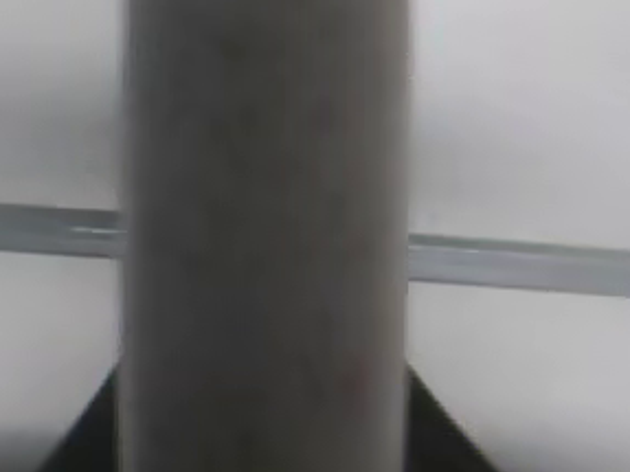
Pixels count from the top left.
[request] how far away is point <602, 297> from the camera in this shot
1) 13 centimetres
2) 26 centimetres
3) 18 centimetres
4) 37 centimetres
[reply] 3) 18 centimetres
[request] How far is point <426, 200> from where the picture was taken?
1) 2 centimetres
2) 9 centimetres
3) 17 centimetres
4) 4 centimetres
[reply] 3) 17 centimetres
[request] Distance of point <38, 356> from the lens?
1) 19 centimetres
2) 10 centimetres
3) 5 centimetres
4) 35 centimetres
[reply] 1) 19 centimetres
